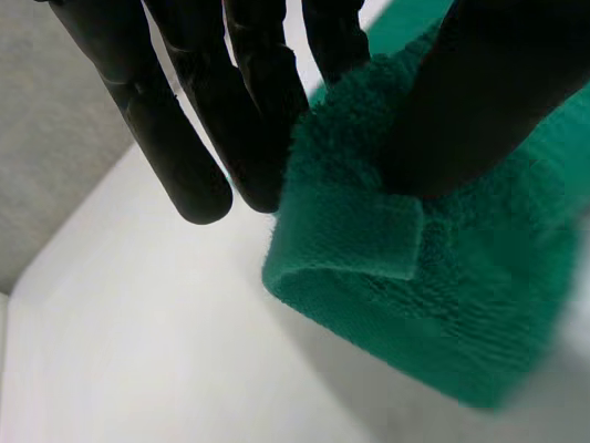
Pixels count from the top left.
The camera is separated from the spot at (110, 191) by 59 centimeters.
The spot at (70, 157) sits 61 centimeters from the camera.
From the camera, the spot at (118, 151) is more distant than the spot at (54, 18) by 9 centimeters.
